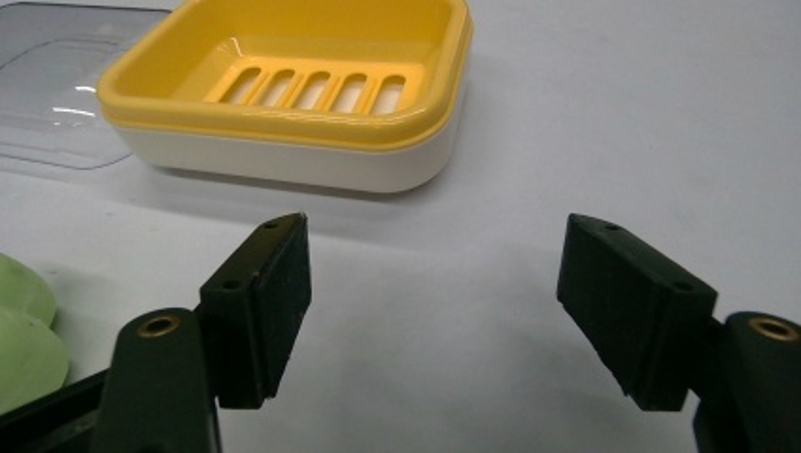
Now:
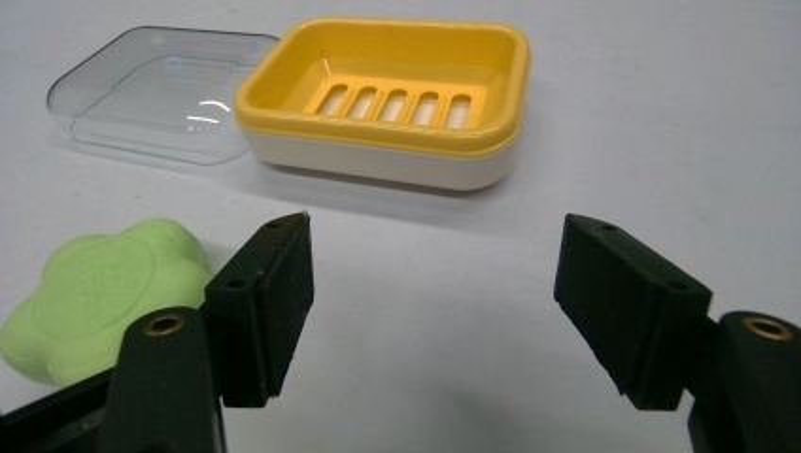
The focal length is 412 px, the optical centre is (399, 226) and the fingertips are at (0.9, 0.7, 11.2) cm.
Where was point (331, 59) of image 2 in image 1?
[241, 38]
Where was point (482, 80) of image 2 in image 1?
[419, 57]
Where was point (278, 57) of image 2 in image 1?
[165, 34]
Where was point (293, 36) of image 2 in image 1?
[188, 8]
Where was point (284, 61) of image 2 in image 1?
[175, 39]
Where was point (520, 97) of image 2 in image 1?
[454, 74]
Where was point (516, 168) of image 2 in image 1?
[455, 162]
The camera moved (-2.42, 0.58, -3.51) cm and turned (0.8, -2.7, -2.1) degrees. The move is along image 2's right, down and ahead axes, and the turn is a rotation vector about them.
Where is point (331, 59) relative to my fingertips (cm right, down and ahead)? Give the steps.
Match in image 1: (241, 38)
Lens distortion: small
With the camera's turn undone = (241, 38) rotated by (-0.8, 2.7, 2.1) degrees = (270, 43)
Parallax in x = 270 - 331 = -61 px
Pixels from centre = 270 - 399 = -129 px
Depth = (focal length × move right - pixels from centre × move ahead) / parallax = (412 × (-2.42) - (-129) × (-3.51)) / (-61) = (-997.04 - 452.79) / (-61) = -1449.83 / (-61) = 23.8 cm
Right of the camera = (x - centre x) × depth / focal length = (331 - 399) × 23.8 / 412 = -3.9 cm
Down from the camera = (y - centre y) × depth / focal length = (59 - 226) × 23.8 / 412 = -9.6 cm
Offset = (right, down, depth) - fingertips = (-3.9, -9.6, 23.8) - (0.9, 0.7, 11.2) = (-4.8, -10.3, 12.6) cm
Between the fingers? no
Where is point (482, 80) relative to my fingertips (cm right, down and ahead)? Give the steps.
Match in image 1: (419, 57)
Lens distortion: small
With the camera's turn undone = (419, 57) rotated by (-0.8, 2.7, 2.1) degrees = (444, 64)
Parallax in x = 444 - 482 = -38 px
Pixels from centre = 444 - 399 = 45 px
Depth = (focal length × move right - pixels from centre × move ahead) / parallax = (412 × (-2.42) - 45 × (-3.51)) / (-38) = (-997.04 - (-157.95)) / (-38) = -839.09 / (-38) = 22.1 cm
Right of the camera = (x - centre x) × depth / focal length = (482 - 399) × 22.1 / 412 = 4.5 cm
Down from the camera = (y - centre y) × depth / focal length = (80 - 226) × 22.1 / 412 = -7.8 cm
Offset = (right, down, depth) - fingertips = (4.5, -7.8, 22.1) - (0.9, 0.7, 11.2) = (3.6, -8.5, 10.9) cm
Between the fingers? no
